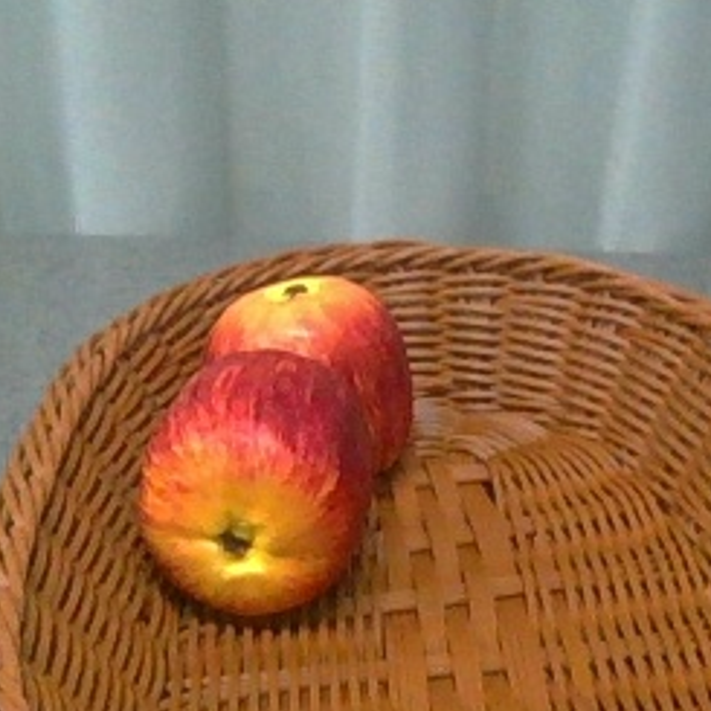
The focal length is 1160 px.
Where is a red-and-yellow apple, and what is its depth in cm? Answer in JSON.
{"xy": [259, 451], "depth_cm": 30.7}
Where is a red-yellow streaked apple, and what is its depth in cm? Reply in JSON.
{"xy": [332, 320], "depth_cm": 37.1}
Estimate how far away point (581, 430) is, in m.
0.44
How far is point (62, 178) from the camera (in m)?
0.69
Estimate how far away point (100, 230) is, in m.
0.69
